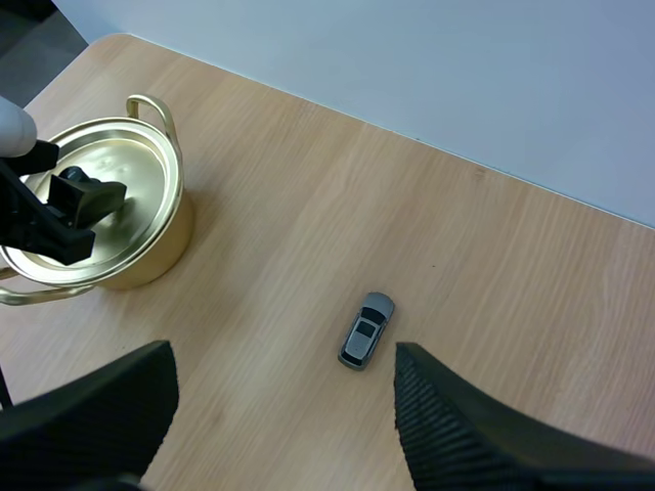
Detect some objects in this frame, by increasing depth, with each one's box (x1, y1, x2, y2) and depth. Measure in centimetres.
1. gray toy car: [338, 293, 394, 370], 31.8 cm
2. gold metal pot: [0, 94, 193, 305], 32.5 cm

